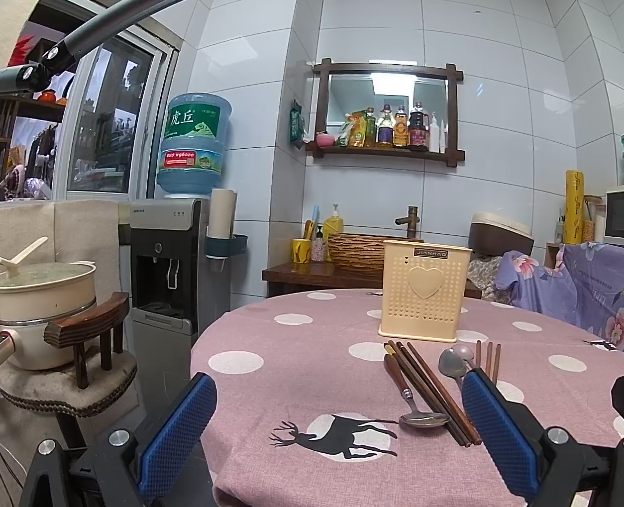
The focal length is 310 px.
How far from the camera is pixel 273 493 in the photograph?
0.16m

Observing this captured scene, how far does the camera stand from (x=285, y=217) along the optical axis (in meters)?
1.32

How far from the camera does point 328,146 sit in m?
1.41

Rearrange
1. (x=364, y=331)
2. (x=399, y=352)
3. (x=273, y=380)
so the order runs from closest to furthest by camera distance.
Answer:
(x=273, y=380)
(x=399, y=352)
(x=364, y=331)

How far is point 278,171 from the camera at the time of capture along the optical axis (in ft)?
3.96

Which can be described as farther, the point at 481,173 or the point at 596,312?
the point at 481,173

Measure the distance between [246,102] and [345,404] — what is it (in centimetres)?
123.6

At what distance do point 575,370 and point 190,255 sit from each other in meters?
1.04

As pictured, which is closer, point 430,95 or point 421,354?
point 421,354

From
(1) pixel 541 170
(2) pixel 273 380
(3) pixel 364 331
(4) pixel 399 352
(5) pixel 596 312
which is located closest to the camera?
(2) pixel 273 380

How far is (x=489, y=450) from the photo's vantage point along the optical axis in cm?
7.0

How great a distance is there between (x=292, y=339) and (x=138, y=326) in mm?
881

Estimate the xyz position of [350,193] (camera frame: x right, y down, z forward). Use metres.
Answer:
(0.187, -0.297, 1.483)

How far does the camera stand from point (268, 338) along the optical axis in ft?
1.48

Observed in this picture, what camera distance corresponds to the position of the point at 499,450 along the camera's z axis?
6.5 centimetres

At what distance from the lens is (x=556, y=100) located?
1.12 metres

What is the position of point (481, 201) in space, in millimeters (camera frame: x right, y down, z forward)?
(820, -275, 1313)

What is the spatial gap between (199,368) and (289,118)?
3.838 feet

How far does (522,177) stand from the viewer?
123.9 cm

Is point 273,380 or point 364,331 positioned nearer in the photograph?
point 273,380

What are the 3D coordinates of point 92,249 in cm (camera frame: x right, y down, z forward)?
(-76.7, -3.7, 86.1)

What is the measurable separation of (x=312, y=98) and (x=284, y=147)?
18.44 inches

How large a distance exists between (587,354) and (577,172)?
110.9 centimetres
